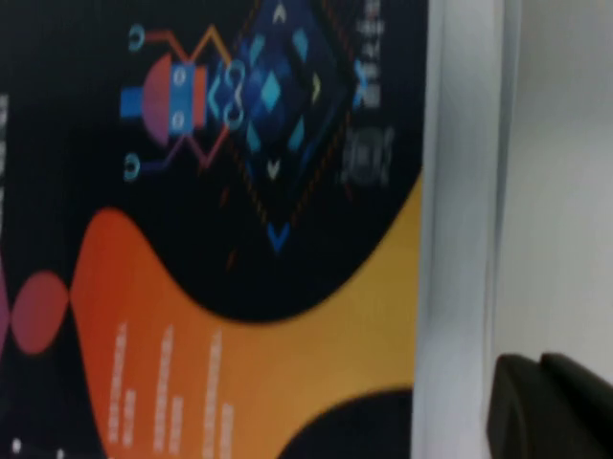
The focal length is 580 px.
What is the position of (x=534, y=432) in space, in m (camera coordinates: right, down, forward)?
(0.034, 0.028, 0.087)

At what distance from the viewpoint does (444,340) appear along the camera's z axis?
15.7 centimetres

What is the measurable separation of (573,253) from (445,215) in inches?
4.20

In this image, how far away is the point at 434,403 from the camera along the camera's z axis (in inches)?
6.17

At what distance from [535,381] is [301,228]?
0.261ft

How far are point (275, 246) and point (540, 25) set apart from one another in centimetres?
16.3

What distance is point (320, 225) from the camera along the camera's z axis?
0.161m

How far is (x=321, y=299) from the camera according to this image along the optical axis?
0.524 feet

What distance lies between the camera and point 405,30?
6.13 inches

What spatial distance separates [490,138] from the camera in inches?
6.09

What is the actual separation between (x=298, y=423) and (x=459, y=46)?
0.111m

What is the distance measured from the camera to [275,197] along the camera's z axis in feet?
0.547

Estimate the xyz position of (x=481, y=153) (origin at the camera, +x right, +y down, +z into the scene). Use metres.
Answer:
(0.047, -0.024, 0.155)

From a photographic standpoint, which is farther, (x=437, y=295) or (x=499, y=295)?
(x=499, y=295)

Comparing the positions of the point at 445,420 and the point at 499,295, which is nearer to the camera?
the point at 445,420

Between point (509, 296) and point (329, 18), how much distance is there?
142 mm

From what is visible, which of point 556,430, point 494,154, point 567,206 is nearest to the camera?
point 556,430

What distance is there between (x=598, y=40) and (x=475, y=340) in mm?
156

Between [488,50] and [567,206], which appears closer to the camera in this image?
[488,50]

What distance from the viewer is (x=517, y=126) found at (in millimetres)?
247

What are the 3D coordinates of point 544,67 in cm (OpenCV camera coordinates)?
(10.0, -7.3, 24.5)

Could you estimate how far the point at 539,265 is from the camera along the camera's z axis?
0.792ft

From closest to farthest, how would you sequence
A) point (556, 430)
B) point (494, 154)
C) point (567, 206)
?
point (556, 430) → point (494, 154) → point (567, 206)
